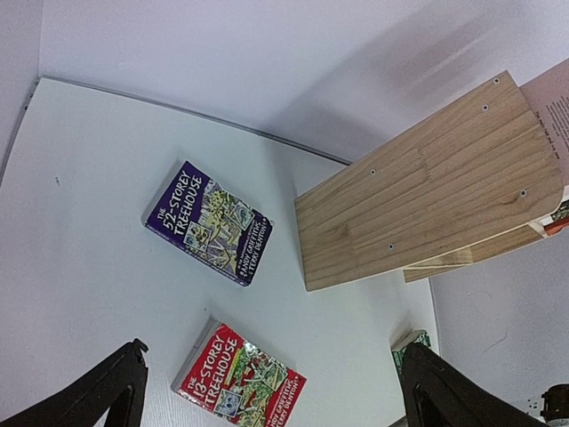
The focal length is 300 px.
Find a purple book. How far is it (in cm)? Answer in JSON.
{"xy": [209, 222], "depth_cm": 48.3}
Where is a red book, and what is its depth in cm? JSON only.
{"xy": [238, 378], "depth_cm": 41.2}
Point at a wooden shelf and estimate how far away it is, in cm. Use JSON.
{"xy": [427, 187], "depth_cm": 40.7}
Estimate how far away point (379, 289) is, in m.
0.721
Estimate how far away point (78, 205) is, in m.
0.380
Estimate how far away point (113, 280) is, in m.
0.375
